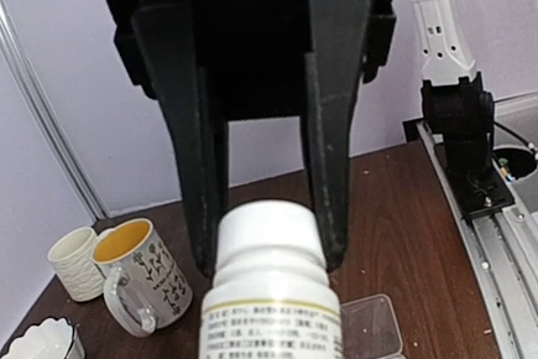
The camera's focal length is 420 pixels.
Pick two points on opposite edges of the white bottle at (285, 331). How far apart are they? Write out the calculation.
Actual size ≈ 3.0 cm
Edges: (200, 331), (340, 331)
Size in pixels = 340 - 200 = 140 px
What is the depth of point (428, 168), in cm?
59.2
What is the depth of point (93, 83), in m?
0.80
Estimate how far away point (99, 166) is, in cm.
89.8
